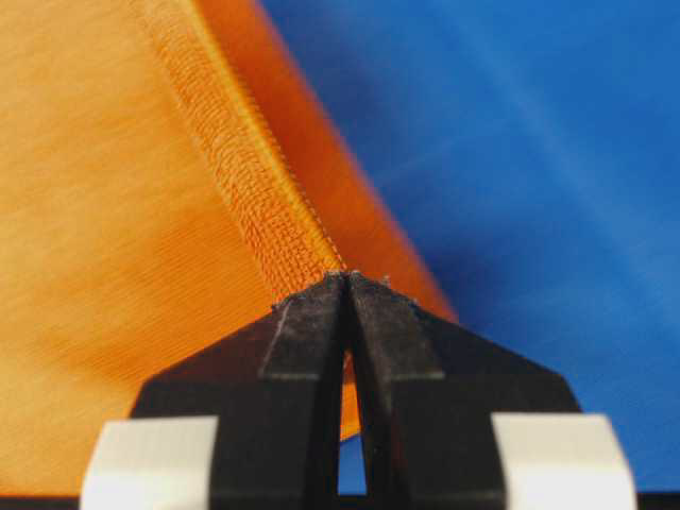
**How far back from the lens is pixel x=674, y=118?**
The camera is 26.1 cm from pixel x=674, y=118.

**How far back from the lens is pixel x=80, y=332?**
The camera is 24.6 cm from pixel x=80, y=332.

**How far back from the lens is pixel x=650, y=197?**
The camera is 25.2 cm from pixel x=650, y=197.

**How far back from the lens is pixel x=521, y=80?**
The camera is 27.5 cm from pixel x=521, y=80.

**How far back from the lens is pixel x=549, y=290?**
The camera is 24.5 cm from pixel x=549, y=290.

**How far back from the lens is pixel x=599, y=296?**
The camera is 24.3 cm from pixel x=599, y=296.

